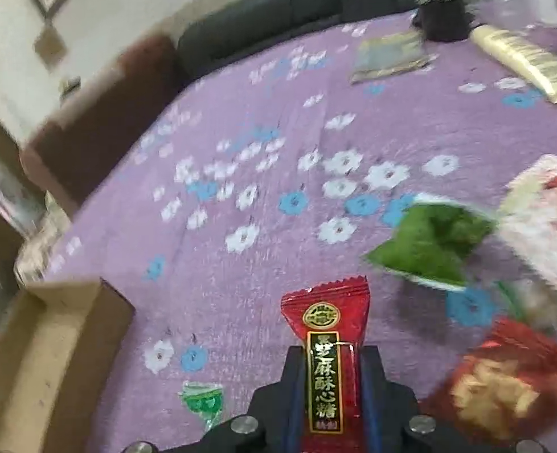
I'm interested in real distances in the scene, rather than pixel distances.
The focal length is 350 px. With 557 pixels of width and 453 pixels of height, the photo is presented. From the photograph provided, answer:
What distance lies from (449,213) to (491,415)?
0.275 feet

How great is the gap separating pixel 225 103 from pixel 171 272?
0.301 metres

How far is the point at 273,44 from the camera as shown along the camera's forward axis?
50.55 inches

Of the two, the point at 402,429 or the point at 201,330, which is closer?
the point at 402,429

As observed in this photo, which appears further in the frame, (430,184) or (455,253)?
(430,184)

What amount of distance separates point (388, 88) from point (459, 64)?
0.075m

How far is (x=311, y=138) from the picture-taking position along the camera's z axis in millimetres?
279

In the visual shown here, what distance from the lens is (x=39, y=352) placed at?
28.2 cm

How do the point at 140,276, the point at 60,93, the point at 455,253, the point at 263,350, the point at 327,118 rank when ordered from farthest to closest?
the point at 60,93 → the point at 327,118 → the point at 140,276 → the point at 263,350 → the point at 455,253

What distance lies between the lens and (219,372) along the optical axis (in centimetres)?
16.8

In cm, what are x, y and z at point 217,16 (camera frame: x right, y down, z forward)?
(-30.5, -93.5, 134.9)

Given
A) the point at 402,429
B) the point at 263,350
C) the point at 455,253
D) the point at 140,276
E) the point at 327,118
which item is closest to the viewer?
the point at 402,429

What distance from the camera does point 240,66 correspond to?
0.585 m

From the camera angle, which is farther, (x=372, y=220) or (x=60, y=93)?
(x=60, y=93)

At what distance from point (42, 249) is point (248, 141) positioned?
2.159 metres

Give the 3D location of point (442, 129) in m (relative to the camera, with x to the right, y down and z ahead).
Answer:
(0.108, -0.069, 0.213)

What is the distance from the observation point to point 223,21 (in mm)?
1321

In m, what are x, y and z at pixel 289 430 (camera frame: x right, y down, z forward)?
(0.001, 0.049, 0.075)

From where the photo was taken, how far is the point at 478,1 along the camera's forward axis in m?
0.286

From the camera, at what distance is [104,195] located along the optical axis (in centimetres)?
45.8

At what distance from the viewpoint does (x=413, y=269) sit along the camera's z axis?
0.127 metres

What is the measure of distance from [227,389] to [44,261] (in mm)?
2113

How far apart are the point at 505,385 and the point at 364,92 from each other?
28.3cm
